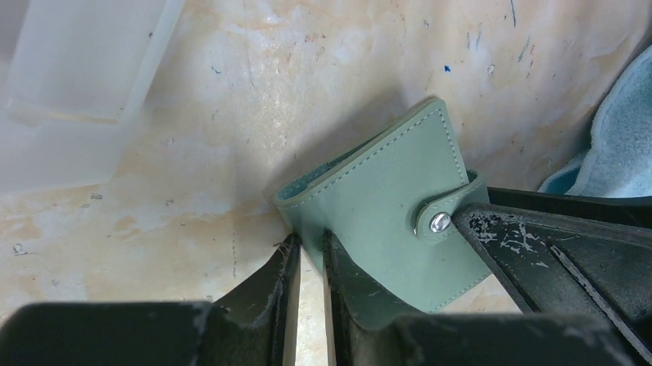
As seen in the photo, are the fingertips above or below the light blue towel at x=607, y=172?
below
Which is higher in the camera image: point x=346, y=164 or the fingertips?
point x=346, y=164
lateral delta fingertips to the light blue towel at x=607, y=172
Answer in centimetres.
16.1 centimetres right
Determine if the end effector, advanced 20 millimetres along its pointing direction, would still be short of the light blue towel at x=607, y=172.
yep
